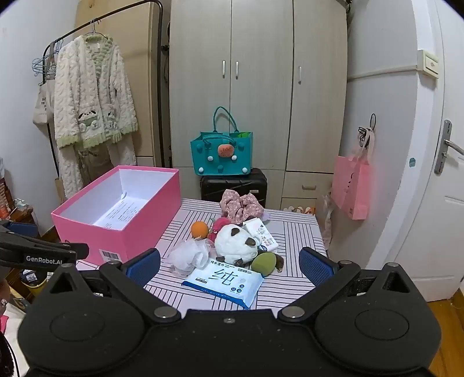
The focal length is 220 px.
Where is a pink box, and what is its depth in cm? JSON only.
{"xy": [123, 212], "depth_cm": 55.4}
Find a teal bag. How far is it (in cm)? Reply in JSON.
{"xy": [218, 153], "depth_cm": 107.3}
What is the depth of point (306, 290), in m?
0.355
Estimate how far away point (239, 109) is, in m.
1.140
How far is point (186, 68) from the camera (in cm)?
102.7
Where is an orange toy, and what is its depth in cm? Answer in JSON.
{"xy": [199, 229], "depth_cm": 46.7}
